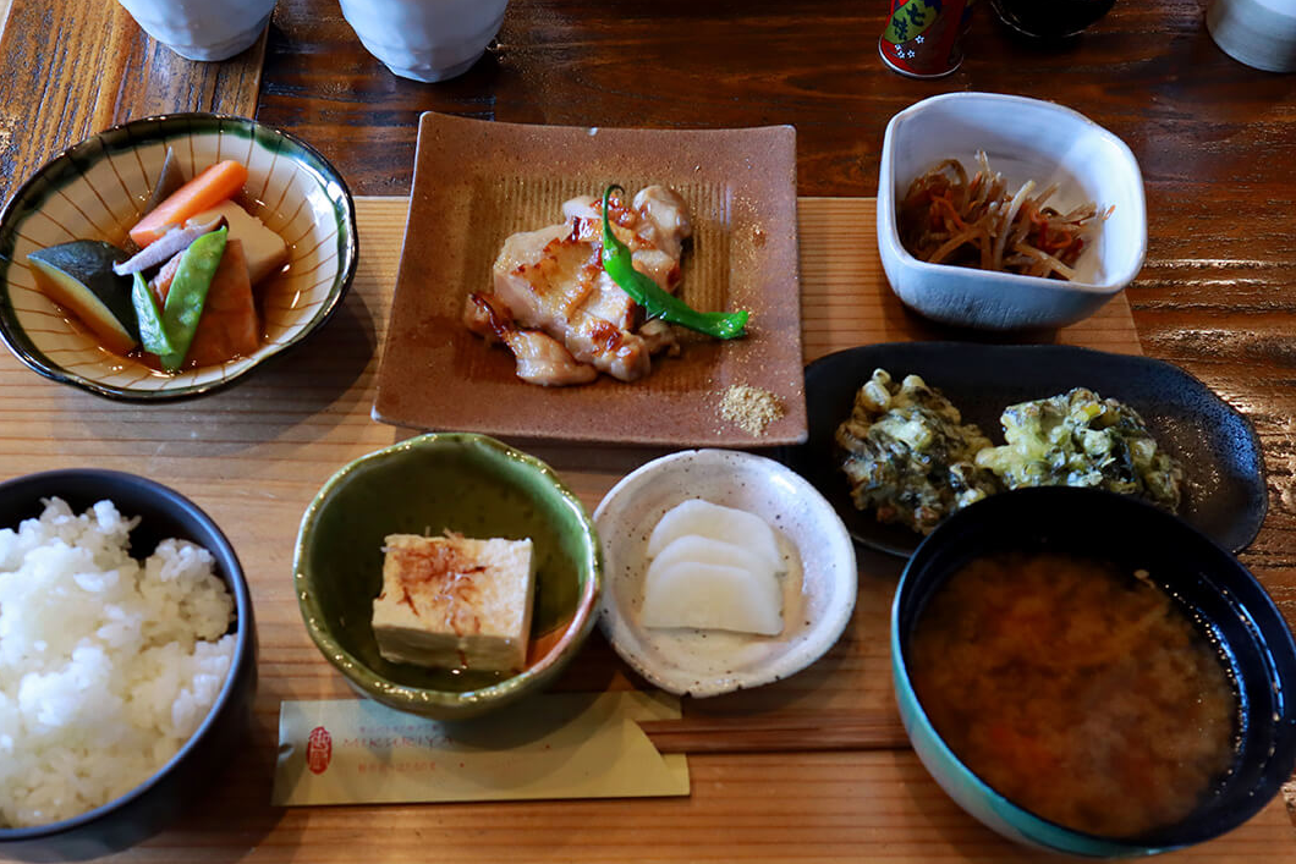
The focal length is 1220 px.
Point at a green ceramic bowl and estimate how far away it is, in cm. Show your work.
Pixel: (437, 507)
Edges: (292, 566), (600, 556)
Size in the image = sqrt((600 - 292)^2 + (566 - 556)^2) = 308 px
Physical size ≈ 9.4 cm
Distance from the camera = focal length * physical size / size in the image = 1220 * 9.4 / 308 = 37.2 cm
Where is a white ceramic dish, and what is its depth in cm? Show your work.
Pixel: (1019, 161)
Edges: (880, 161), (1145, 249)
Size in the image = sqrt((1145 - 880)^2 + (249 - 161)^2) = 279 px
Physical size ≈ 10.2 cm
Distance from the camera = focal length * physical size / size in the image = 1220 * 10.2 / 279 = 44.6 cm
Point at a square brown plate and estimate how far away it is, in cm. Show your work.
Pixel: (532, 196)
Edges: (396, 287), (796, 273)
Size in the image = sqrt((796 - 396)^2 + (287 - 273)^2) = 400 px
Physical size ≈ 15.0 cm
Distance from the camera = focal length * physical size / size in the image = 1220 * 15.0 / 400 = 45.8 cm
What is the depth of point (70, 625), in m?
0.342
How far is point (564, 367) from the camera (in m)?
0.429
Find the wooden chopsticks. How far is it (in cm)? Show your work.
Pixel: (780, 732)
Edges: (644, 732), (902, 730)
Size in the image = sqrt((902 - 644)^2 + (732 - 730)^2) = 258 px
Physical size ≈ 7.8 cm
Distance from the camera = focal length * physical size / size in the image = 1220 * 7.8 / 258 = 36.9 cm
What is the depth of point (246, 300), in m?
0.430
